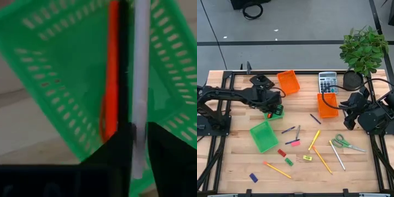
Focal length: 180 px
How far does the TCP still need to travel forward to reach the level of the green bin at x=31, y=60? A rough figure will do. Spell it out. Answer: Thirty-nine millimetres
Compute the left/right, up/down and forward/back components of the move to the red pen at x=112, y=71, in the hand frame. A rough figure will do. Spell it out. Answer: Left twenty-two millimetres, up twenty-five millimetres and forward sixty-two millimetres
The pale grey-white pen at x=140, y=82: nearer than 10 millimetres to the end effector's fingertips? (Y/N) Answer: N
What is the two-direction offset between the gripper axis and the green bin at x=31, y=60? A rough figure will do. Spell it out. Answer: Left eighty-two millimetres and up thirty-eight millimetres
